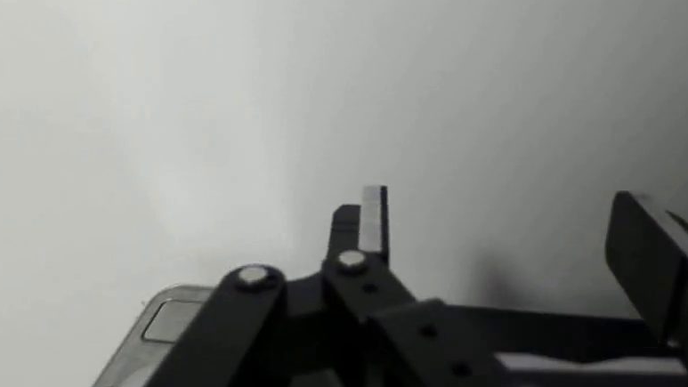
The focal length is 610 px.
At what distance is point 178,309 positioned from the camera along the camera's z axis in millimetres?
319

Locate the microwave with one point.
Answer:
(172, 320)

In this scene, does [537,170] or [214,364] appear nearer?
[214,364]

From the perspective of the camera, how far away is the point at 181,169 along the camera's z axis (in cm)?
30.2

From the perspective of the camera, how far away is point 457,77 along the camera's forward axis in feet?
0.782

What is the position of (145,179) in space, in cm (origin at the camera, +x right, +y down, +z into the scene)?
(-10.0, -0.8, 31.3)

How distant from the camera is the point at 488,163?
0.258 m

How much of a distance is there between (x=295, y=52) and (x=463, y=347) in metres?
0.181

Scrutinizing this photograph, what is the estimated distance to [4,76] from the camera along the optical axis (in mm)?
296

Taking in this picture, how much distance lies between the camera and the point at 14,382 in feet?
1.589

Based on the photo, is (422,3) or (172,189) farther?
(172,189)

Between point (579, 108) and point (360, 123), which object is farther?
point (360, 123)

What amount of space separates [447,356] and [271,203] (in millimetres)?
219

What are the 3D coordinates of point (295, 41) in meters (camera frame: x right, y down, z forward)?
(-0.019, -0.062, 0.246)

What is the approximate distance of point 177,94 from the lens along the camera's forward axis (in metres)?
0.276

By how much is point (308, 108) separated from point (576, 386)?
0.192 meters

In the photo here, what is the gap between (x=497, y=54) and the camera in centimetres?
22.8
